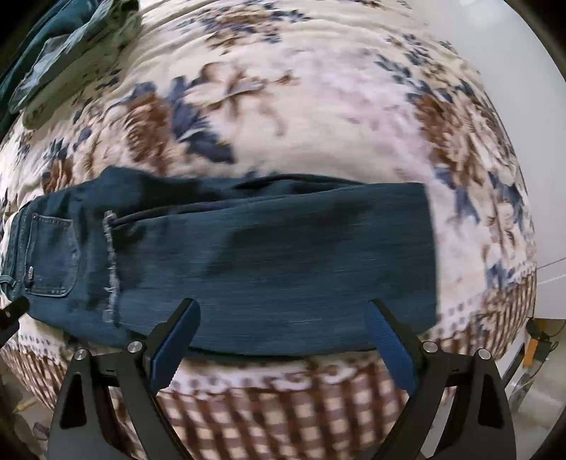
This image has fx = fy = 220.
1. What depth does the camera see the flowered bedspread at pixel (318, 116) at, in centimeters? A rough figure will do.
16 centimeters
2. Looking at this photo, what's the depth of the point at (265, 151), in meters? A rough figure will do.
0.15 meters
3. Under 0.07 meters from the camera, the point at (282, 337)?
No
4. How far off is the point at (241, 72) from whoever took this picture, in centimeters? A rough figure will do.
16 centimeters
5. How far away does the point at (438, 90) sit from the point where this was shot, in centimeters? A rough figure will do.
17 centimeters
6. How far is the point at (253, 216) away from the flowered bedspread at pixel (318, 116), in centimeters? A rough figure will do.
10 centimeters
